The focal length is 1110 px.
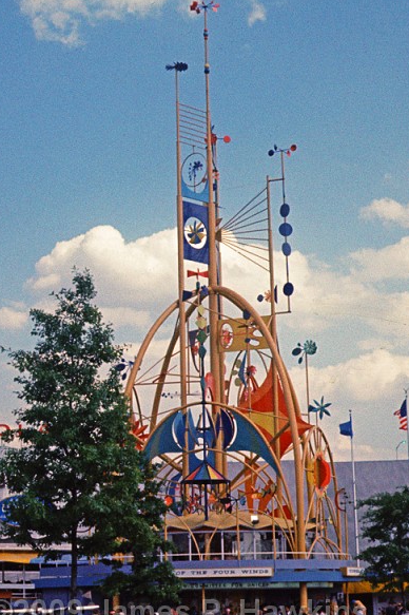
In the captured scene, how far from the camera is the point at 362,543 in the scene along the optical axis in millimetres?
78711

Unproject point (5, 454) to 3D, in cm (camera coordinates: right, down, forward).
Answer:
(-619, 457, 3463)

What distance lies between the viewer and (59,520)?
110 ft

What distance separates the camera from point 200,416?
47947 mm

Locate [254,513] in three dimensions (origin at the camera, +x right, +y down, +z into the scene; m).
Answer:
(2.19, 8.98, 48.50)

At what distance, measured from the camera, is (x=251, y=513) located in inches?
1922

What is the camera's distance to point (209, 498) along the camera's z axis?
51.4 meters

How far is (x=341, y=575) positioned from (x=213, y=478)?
7.48m

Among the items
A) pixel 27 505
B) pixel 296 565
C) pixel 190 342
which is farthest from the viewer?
pixel 190 342

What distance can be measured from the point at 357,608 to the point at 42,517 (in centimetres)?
998

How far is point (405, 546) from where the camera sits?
1846 inches

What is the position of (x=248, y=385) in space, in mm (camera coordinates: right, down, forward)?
(2042, 3640, 51772)

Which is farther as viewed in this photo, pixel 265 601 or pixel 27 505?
pixel 265 601

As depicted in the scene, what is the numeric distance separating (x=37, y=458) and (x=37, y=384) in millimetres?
2314

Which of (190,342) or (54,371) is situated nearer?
(54,371)

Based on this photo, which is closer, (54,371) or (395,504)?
(54,371)

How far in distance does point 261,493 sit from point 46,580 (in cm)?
1015

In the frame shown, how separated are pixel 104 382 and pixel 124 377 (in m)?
8.32

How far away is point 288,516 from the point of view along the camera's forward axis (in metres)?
55.8

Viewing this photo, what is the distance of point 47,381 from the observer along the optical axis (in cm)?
3451

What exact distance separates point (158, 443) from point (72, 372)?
48.8 ft

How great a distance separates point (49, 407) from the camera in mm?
34143

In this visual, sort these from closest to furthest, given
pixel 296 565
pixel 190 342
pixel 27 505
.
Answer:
pixel 27 505 < pixel 296 565 < pixel 190 342
